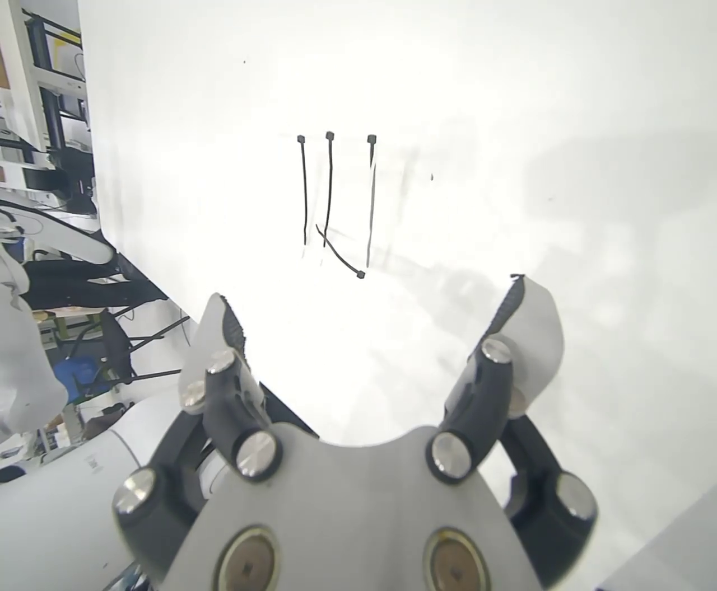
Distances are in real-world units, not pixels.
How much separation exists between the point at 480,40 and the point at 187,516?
24.4cm

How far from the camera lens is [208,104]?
308 millimetres

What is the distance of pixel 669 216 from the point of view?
0.118 m

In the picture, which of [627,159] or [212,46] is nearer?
[627,159]

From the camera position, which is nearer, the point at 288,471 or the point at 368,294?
the point at 288,471

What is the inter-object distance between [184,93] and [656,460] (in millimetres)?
563

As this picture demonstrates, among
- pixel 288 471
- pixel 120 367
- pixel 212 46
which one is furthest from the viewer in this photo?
pixel 120 367

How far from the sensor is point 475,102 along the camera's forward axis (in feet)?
0.510

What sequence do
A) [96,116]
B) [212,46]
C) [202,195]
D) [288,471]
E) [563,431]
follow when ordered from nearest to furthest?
[288,471], [563,431], [212,46], [202,195], [96,116]

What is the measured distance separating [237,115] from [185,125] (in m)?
0.124

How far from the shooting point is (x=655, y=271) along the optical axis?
0.123 metres

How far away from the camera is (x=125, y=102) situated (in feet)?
1.366

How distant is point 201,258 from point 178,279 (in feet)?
0.343

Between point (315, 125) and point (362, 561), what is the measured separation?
0.881 feet

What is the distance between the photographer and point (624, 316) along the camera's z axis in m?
0.131

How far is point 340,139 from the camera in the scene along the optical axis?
214mm

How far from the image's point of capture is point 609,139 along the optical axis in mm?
126

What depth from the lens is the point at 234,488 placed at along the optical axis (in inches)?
2.05

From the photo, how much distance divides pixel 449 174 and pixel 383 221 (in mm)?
61

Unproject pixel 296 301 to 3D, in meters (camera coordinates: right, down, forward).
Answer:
(-0.090, 0.028, 0.283)

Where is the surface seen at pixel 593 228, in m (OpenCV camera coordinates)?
(0.116, -0.026, 0.133)

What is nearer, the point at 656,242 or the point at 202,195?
the point at 656,242

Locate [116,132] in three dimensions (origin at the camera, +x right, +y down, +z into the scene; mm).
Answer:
(-479, -268, 460)
